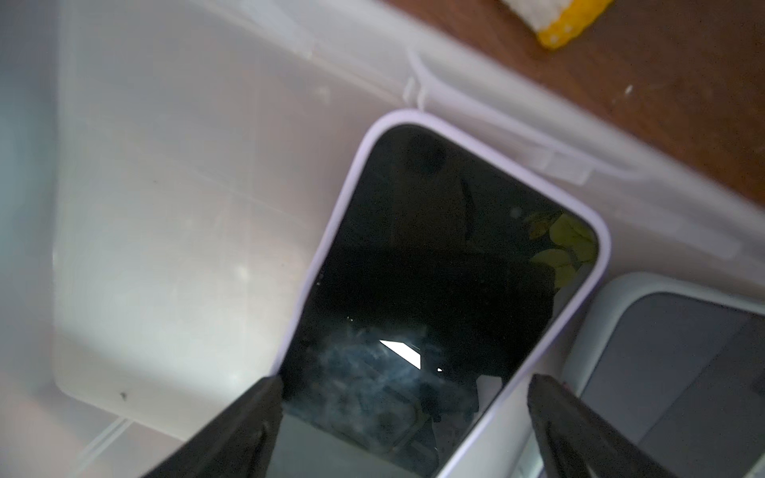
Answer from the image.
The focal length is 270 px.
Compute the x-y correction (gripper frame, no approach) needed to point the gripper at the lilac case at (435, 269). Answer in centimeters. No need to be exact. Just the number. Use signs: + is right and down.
[1, -4]
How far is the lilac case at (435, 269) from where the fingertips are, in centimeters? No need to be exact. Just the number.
5
